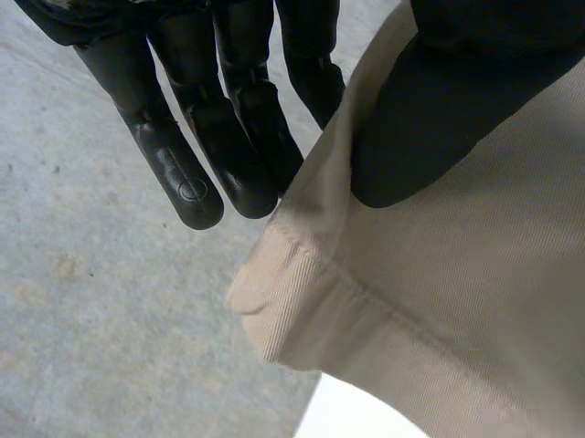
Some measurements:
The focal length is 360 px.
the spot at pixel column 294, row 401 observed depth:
0.551 m
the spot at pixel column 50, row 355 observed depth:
0.493 m
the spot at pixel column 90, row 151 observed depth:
0.524 m
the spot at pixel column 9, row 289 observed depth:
0.490 m
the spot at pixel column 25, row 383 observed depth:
0.485 m
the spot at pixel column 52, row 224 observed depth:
0.506 m
